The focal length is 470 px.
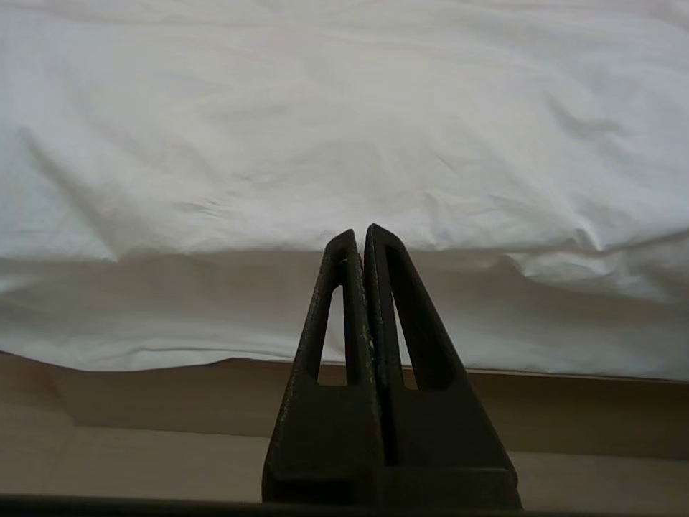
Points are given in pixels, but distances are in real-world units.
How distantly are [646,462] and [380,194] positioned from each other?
77.6 cm

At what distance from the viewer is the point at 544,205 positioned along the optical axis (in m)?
0.396

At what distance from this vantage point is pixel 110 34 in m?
0.445

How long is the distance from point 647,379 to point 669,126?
31.0cm

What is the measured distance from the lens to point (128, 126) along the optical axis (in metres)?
0.393

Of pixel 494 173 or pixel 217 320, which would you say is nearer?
pixel 494 173

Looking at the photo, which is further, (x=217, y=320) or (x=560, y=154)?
(x=217, y=320)

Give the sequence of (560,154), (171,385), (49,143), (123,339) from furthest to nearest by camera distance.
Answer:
(171,385), (123,339), (560,154), (49,143)

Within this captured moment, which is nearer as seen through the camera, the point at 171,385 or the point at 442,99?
the point at 442,99

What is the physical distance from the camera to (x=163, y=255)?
38.7 cm

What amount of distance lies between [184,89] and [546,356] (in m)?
0.484

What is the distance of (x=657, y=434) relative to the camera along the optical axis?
78.4 cm

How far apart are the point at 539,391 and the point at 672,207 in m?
0.412

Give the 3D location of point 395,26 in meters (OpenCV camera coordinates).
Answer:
(0.055, -0.252, 0.515)

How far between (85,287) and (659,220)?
55.5 centimetres

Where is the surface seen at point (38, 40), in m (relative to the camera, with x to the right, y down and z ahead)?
(-0.285, -0.203, 0.422)

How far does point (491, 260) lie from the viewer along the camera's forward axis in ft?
1.366

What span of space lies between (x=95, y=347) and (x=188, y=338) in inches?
4.38

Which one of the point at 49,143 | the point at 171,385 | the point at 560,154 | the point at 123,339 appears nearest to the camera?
the point at 49,143

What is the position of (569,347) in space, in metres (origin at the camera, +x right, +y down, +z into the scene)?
(0.258, 0.102, 0.548)

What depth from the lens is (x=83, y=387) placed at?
0.731 meters

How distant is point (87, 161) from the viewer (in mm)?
378

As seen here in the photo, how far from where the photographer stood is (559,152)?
0.417 metres
